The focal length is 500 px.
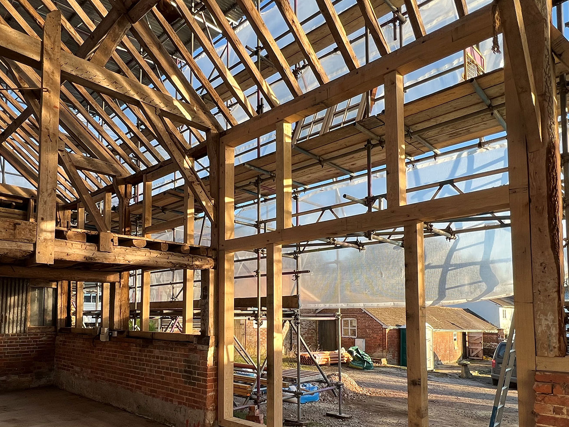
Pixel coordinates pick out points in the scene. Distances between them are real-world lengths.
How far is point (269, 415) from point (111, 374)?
4090 mm

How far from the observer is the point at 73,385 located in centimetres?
1086

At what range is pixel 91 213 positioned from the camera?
6.90m

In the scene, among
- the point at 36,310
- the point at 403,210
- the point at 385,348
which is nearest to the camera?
the point at 403,210

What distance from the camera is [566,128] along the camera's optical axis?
654 centimetres

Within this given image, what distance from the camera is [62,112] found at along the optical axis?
8.84 m

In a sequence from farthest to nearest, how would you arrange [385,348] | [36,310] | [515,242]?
[385,348] > [36,310] > [515,242]

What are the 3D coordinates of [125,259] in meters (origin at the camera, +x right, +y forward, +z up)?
(-2.20, 6.84, -0.64)

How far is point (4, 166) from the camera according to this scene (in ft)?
43.9

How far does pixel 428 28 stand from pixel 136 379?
27.0ft

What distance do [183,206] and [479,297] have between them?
6.90 metres

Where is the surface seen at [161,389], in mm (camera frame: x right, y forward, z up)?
(-1970, 7960, -2801)

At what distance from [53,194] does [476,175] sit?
6019mm

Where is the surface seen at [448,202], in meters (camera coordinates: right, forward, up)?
(1.59, 5.05, 0.11)

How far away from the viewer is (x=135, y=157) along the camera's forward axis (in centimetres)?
1042

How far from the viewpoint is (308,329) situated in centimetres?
2075

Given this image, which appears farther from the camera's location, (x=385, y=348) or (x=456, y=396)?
(x=385, y=348)

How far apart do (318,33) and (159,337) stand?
18.8 ft

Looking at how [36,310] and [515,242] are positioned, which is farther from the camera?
[36,310]

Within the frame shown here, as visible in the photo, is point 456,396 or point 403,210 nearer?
point 403,210

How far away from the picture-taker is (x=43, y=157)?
224 inches

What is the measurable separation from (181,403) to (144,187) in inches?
150

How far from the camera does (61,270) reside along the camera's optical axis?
8.64 m
